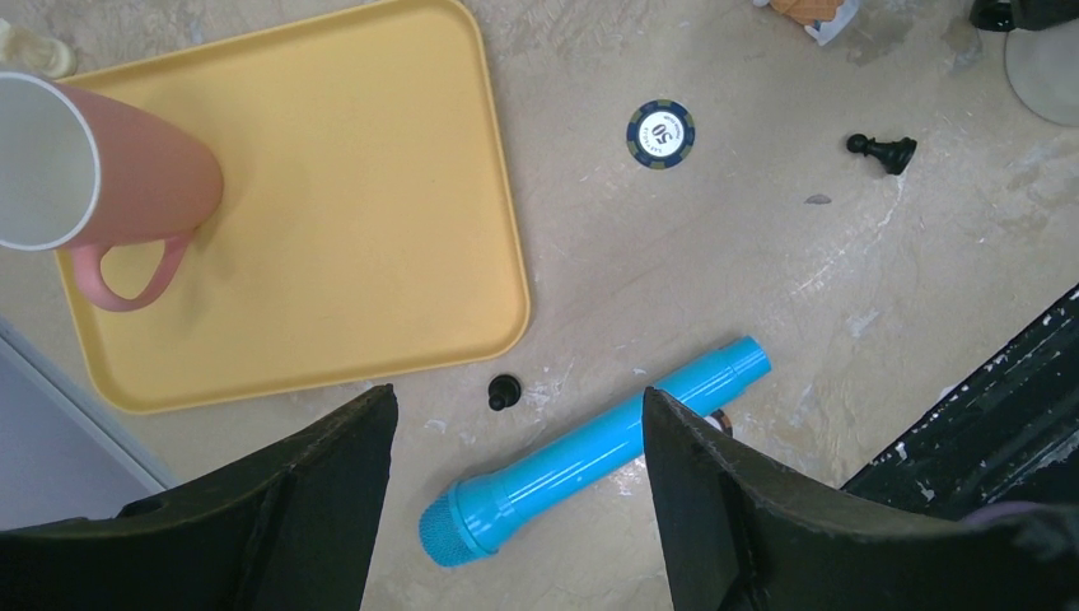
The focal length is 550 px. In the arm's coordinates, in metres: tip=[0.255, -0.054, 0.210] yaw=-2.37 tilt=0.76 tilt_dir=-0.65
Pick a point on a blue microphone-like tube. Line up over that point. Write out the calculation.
Blue microphone-like tube: at (489, 503)
Where the gripper would land: (576, 320)
Error right in the picture ≈ -0.047 m
Error up in the picture ≈ -0.106 m
Picture right, in the arm's axes = (cos(yaw), sin(yaw)) = (cos(-2.37), sin(-2.37)) = (-0.717, -0.697)
Picture up, in the arm's axes = (-sin(yaw), cos(yaw)) = (0.697, -0.717)
Move = error right × picture right + error up × picture up = -0.047 × (-0.717, -0.697) + (-0.106) × (0.697, -0.717) = (-0.040, 0.109) m
Goal = tip + move = (0.255, -0.054) + (-0.040, 0.109) = (0.215, 0.055) m
Distance to move = √((-0.040)² + 0.109²) = 0.116 m
Already lined up (within 0.02 m)? 0.116 ≥ 0.02, so no
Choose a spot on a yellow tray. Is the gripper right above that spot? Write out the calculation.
Yellow tray: at (350, 280)
Where the gripper would land: (576, 320)
Error right in the picture ≈ -0.145 m
Error up in the picture ≈ 0.023 m
Picture right, in the arm's axes = (cos(yaw), sin(yaw)) = (cos(-2.37), sin(-2.37)) = (-0.717, -0.697)
Picture up, in the arm's axes = (-sin(yaw), cos(yaw)) = (0.697, -0.717)
Move = error right × picture right + error up × picture up = -0.145 × (-0.717, -0.697) + 0.023 × (0.697, -0.717) = (0.120, 0.085) m
Goal = tip + move = (0.255, -0.054) + (0.120, 0.085) = (0.375, 0.031) m
Distance to move = √(0.120² + 0.085²) = 0.147 m
Lined up (within 0.02 m)? 0.147 ≥ 0.02, so no
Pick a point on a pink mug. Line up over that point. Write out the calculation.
Pink mug: at (110, 178)
Where the gripper would land: (576, 320)
Error right in the picture ≈ -0.212 m
Error up in the picture ≈ 0.075 m
Picture right, in the arm's axes = (cos(yaw), sin(yaw)) = (cos(-2.37), sin(-2.37)) = (-0.717, -0.697)
Picture up, in the arm's axes = (-sin(yaw), cos(yaw)) = (0.697, -0.717)
Move = error right × picture right + error up × picture up = -0.212 × (-0.717, -0.697) + 0.075 × (0.697, -0.717) = (0.204, 0.094) m
Goal = tip + move = (0.255, -0.054) + (0.204, 0.094) = (0.459, 0.040) m
Distance to move = √(0.204² + 0.094²) = 0.225 m
Already lined up (within 0.02 m)? 0.225 ≥ 0.02, so no
